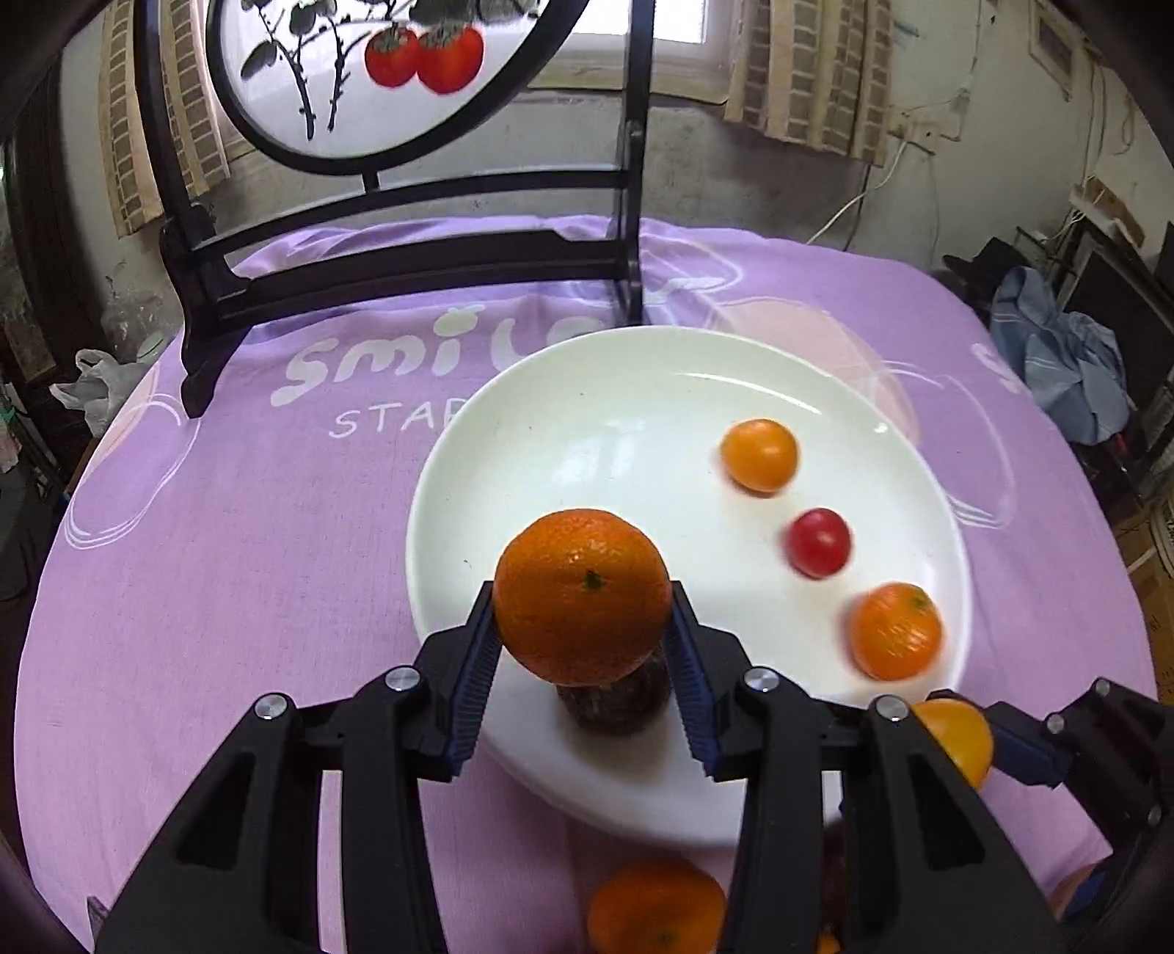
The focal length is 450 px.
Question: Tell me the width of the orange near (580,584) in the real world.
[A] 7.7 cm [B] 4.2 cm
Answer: B

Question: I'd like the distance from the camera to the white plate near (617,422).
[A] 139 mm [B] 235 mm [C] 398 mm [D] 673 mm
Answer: B

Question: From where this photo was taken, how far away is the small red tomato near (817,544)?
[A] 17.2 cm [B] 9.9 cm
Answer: A

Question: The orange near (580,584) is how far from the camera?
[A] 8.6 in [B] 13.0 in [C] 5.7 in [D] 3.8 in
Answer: D

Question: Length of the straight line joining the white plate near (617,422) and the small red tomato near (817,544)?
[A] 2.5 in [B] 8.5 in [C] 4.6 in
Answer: C

